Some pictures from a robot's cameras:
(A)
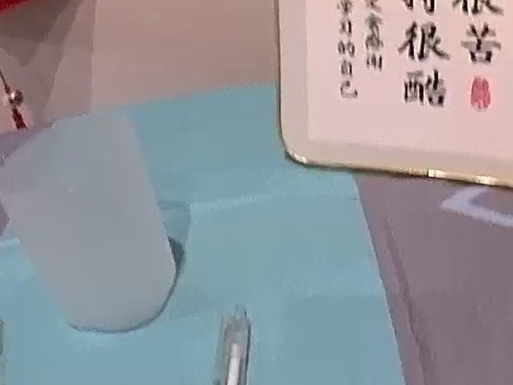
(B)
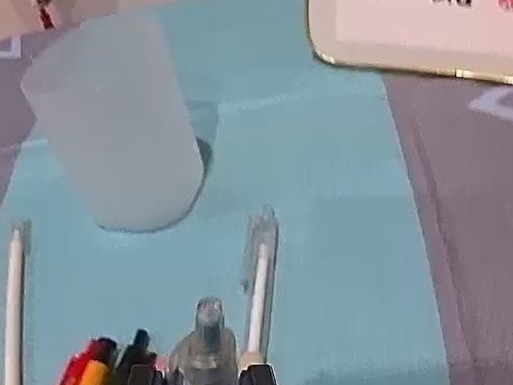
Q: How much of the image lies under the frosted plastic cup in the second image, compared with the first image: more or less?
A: more
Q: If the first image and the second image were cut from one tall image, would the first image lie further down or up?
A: up
